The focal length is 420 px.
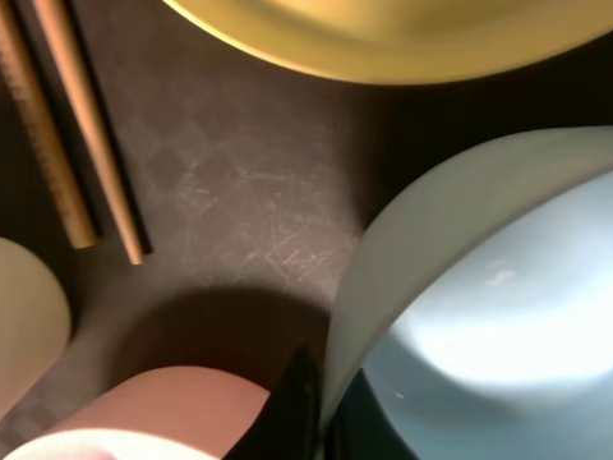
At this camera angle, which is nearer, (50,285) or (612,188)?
(612,188)

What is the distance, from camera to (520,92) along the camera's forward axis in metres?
0.11

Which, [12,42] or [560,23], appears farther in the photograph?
[12,42]

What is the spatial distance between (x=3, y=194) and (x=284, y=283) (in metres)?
0.11

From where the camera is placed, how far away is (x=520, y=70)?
0.358 ft

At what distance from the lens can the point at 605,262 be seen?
11.8cm

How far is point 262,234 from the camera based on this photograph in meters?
0.14

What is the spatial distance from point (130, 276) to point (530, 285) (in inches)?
5.29

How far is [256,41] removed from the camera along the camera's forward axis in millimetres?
106

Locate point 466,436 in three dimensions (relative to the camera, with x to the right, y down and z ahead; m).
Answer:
(0.052, 0.066, 0.131)

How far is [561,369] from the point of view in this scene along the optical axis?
131mm

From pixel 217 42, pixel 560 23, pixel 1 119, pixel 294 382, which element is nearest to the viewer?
pixel 294 382

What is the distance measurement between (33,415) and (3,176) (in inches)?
4.17

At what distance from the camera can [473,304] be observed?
0.13 m

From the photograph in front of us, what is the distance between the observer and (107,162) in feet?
0.45

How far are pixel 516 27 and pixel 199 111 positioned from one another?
9.0 centimetres

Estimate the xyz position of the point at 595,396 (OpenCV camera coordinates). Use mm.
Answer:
(92, 53, 128)

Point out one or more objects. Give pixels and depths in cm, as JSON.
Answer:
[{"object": "light-blue bowl", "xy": [526, 307], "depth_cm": 12.6}]
